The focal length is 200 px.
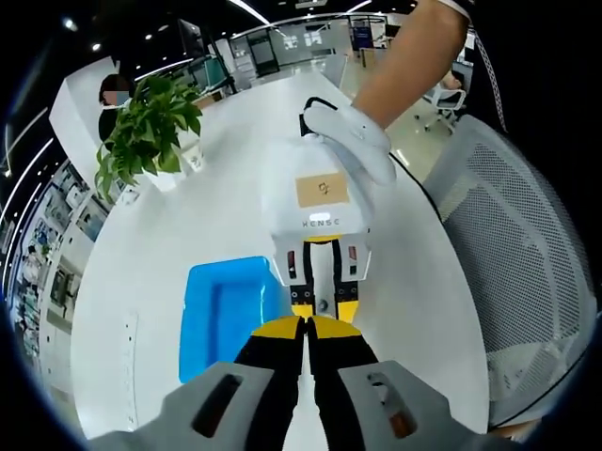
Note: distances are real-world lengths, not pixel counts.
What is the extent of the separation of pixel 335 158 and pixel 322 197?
0.02m

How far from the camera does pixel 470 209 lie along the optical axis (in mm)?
239

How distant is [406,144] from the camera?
1.64 metres

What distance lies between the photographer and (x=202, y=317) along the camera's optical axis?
0.23m

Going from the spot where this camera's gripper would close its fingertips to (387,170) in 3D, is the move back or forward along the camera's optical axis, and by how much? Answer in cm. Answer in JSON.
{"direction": "back", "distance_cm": 2.2}

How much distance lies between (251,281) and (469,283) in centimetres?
33.9

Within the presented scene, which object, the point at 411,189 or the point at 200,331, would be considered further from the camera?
the point at 411,189

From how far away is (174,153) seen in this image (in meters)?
0.40

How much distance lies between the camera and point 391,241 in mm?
262

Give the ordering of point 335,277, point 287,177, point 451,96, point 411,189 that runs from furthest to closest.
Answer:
point 451,96 → point 411,189 → point 335,277 → point 287,177

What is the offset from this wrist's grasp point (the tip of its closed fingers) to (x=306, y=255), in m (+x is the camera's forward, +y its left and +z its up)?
(0.064, 0.002, 0.032)

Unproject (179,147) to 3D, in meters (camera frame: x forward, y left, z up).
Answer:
(0.417, 0.329, 0.208)

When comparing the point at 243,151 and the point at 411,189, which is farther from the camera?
the point at 243,151

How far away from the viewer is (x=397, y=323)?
0.642ft

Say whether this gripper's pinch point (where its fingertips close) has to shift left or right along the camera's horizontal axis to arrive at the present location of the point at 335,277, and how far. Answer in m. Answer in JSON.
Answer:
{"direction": "right", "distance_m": 0.026}

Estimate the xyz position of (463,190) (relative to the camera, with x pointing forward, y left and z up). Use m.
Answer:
(0.251, -0.267, 0.060)

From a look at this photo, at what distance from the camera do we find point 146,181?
0.65 m

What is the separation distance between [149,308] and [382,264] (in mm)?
420

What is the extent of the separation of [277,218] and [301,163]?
0.102ft

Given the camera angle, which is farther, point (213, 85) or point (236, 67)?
point (236, 67)

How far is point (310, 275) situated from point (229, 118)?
915 mm

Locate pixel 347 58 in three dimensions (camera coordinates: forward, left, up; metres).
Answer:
(0.721, -0.219, 0.850)

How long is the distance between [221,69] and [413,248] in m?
1.79

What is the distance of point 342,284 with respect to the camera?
177 millimetres

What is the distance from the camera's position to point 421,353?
0.538 ft

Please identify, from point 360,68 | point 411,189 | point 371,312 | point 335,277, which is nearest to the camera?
point 335,277

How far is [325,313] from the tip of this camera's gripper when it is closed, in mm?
122
